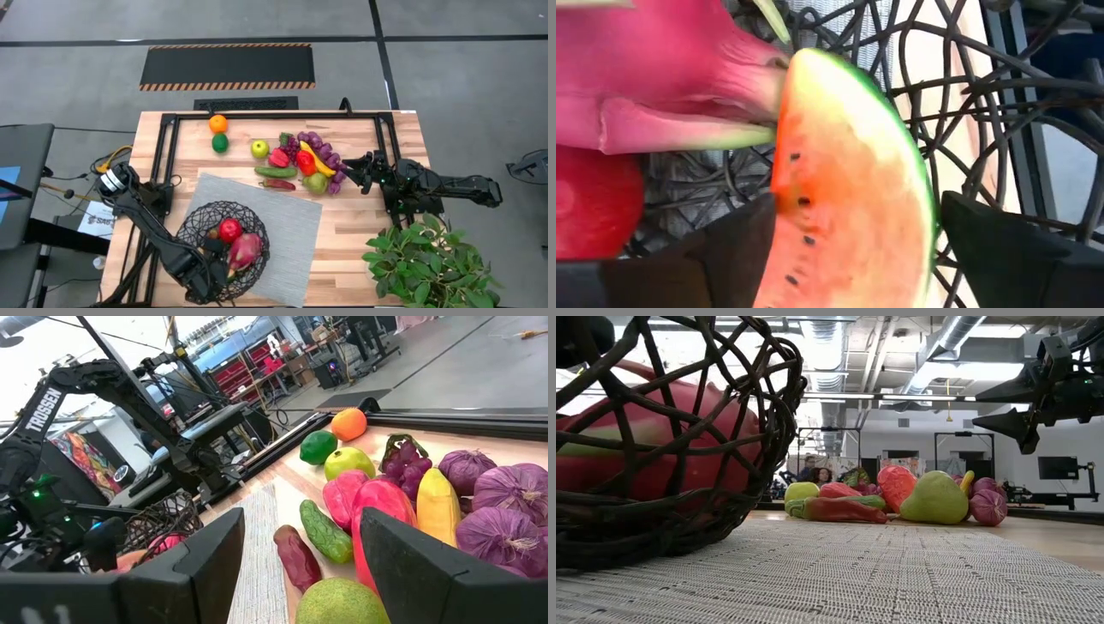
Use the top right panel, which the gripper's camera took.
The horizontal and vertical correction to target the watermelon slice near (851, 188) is 4 mm to the left and 12 mm up.
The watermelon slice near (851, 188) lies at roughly 96 mm from the camera.
